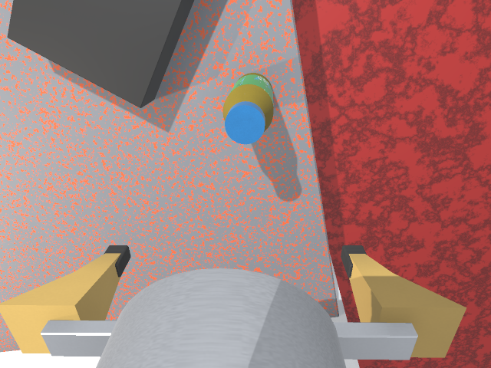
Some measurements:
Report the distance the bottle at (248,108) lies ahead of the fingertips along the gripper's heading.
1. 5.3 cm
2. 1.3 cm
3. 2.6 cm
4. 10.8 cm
4.
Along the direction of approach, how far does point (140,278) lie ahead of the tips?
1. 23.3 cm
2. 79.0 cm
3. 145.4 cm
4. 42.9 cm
1.
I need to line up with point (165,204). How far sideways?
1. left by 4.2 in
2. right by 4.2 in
1.
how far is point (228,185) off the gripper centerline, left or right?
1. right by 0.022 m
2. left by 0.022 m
2.
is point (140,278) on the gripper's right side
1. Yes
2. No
2.
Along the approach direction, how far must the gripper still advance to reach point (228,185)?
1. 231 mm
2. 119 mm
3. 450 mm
1.
